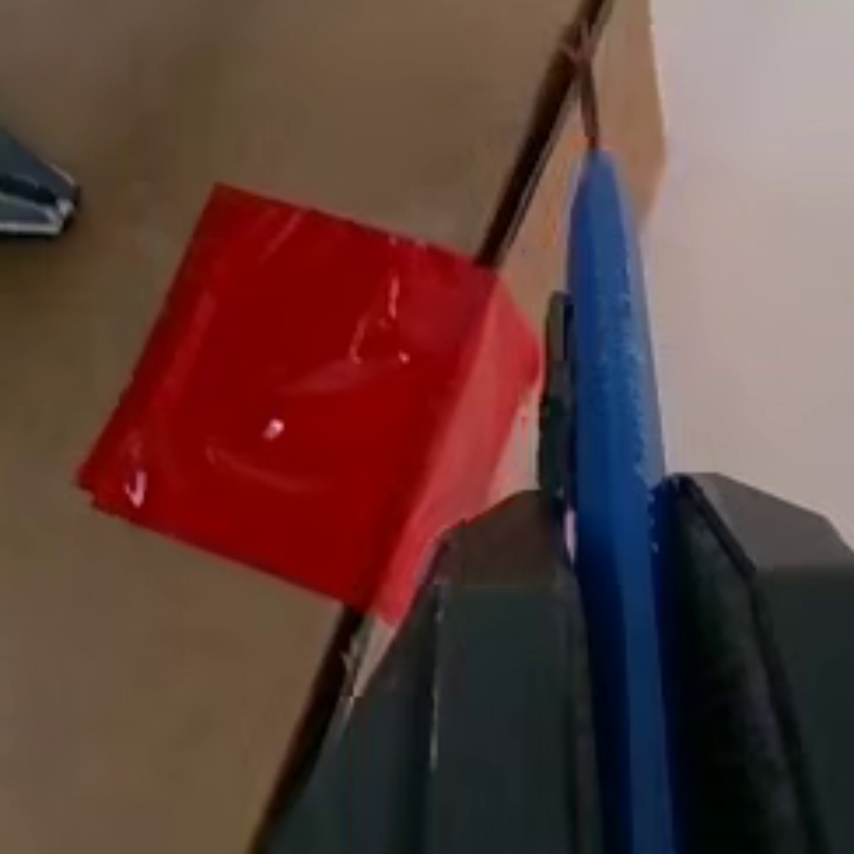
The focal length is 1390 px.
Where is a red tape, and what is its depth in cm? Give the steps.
Location: (334, 383)
Edges: (154, 326), (492, 478)
Size in the image = sqrt((492 - 154)**2 + (478 - 326)**2) = 371 px
Real size ~ 4.5 cm
Distance = focal length * real size / size in the image = 1390 * 4.5 / 371 = 16.9 cm
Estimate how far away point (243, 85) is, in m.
0.177
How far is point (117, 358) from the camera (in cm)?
16.6
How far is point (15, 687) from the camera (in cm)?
15.3
